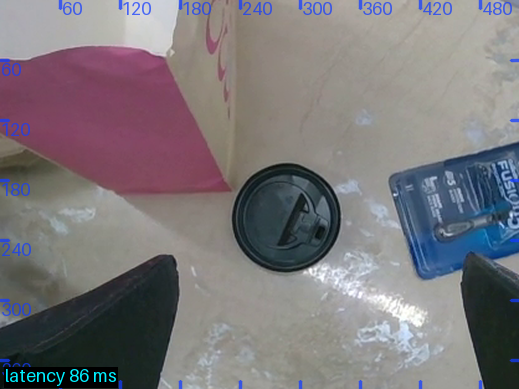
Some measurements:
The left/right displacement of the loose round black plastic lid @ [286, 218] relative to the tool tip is 3.2cm to the left.
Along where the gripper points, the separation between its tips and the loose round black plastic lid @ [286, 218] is 18.5cm.
